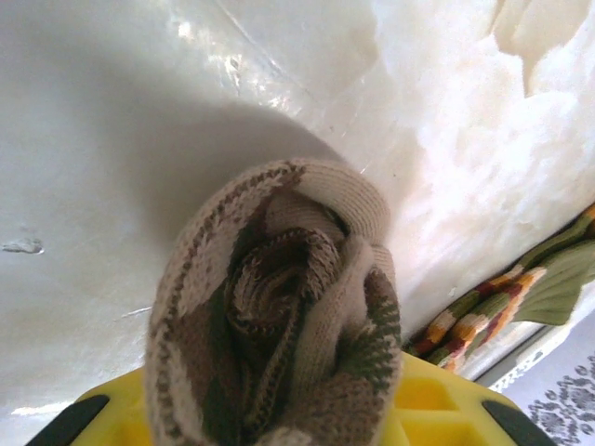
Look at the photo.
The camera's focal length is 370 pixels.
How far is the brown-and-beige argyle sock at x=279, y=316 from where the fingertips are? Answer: 2.3 centimetres
